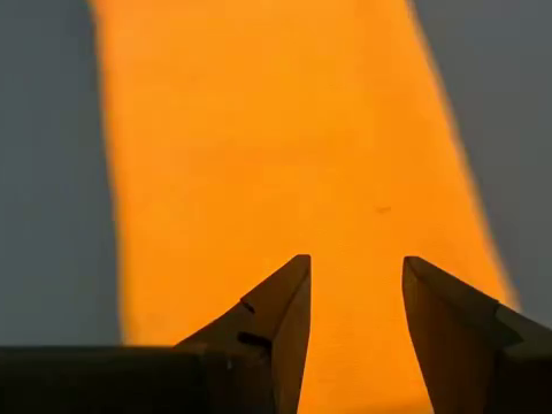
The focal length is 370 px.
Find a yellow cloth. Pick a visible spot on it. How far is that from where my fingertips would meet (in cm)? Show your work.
Where the fingertips would meet: pixel (353, 272), depth ≈ 10.9 cm
Yellow cloth: pixel (283, 161), depth ≈ 17.4 cm
Forward = object depth − fingertip depth = 17.4 − 10.9 = 6.5 cm
Right of the fingertips ≈ -2.7 cm
Down from the fingertips ≈ -4.1 cm
Distance = √(forward² + right² + down²) = √(6.5² + (-2.7)² + (-4.1)²) = 8.1 cm
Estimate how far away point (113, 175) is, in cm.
16.8
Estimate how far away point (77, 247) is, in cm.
15.8
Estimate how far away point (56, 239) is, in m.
0.158
